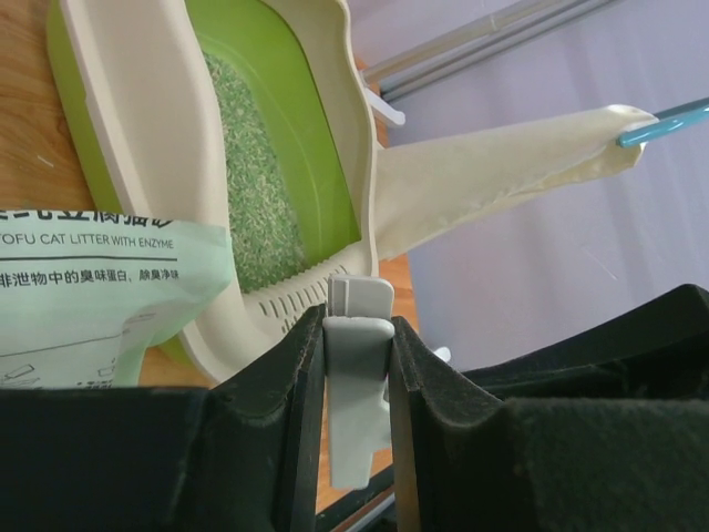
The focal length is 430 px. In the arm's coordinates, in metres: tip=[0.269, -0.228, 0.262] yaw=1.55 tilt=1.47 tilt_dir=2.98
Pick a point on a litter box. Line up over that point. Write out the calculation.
Litter box: pixel (129, 65)
Going straight down, the gripper lands at: (124, 377)
Offset right in the image ≈ -0.057 m
Offset up in the image ≈ 0.181 m
Image right, in the arm's axes = (cos(yaw), sin(yaw)) = (cos(1.55), sin(1.55)) = (0.021, 1.000)
Image up, in the arm's axes = (-sin(yaw), cos(yaw)) = (-1.000, 0.021)
Move = offset right · image right + offset up · image up = -0.057 · (0.021, 1.000) + 0.181 · (-1.000, 0.021) = (-0.182, -0.053) m
Goal = tip + move = (0.269, -0.228) + (-0.182, -0.053) = (0.087, -0.281) m
Distance to move = √((-0.182)² + (-0.053)²) = 0.190 m
Lined up to begin with (within 0.02 m)? 0.190 ≥ 0.02, so no
